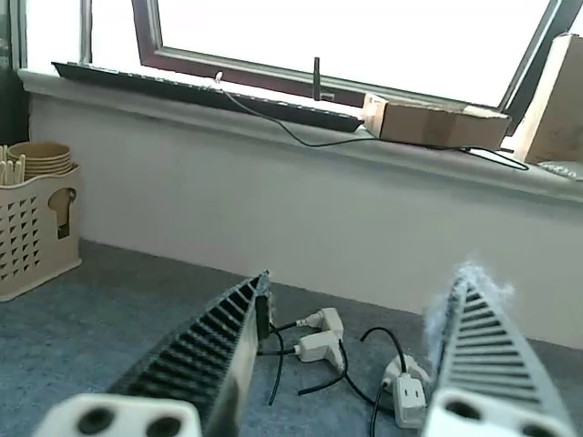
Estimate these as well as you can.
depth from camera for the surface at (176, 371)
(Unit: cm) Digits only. 8.8
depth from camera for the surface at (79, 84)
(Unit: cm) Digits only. 60.5
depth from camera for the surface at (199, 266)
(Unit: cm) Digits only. 63.2
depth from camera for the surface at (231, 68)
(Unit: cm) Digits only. 82.2
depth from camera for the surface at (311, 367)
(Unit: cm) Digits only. 47.1
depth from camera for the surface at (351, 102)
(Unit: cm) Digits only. 82.0
